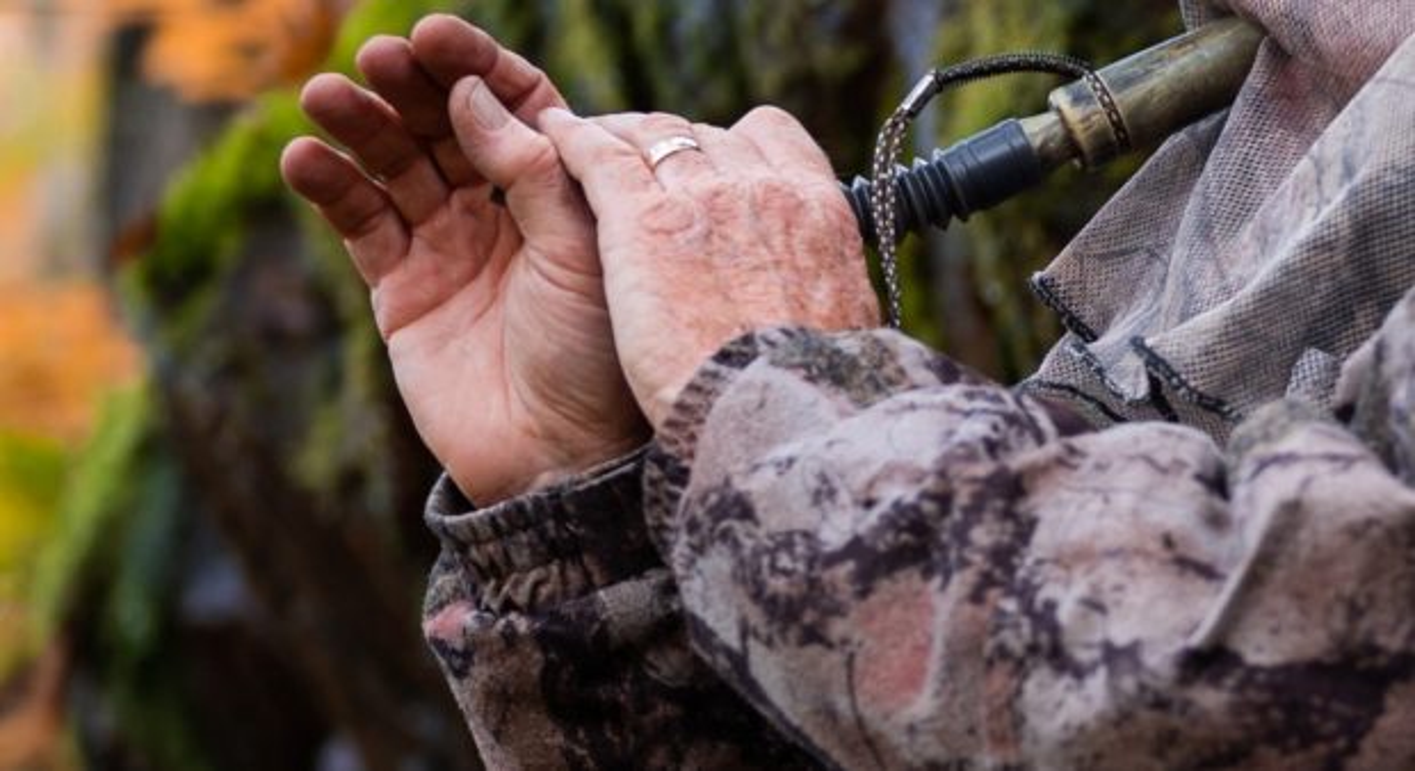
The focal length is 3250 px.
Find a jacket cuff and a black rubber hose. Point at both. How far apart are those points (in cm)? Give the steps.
Jacket cuff: pixel (546, 539), depth ≈ 121.2 cm
Black rubber hose: pixel (955, 181), depth ≈ 126.3 cm
Offset in the image plane ≈ 20.8 cm
Depth offset = 126.3 − 121.2 = 5.1 cm
Total distance = √(offset in the image plane² + depth offset²) = √(20.8² + 5.1²) = 21.4 cm
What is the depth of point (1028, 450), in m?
1.087
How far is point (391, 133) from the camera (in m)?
1.308
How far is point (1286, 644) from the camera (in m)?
1.032
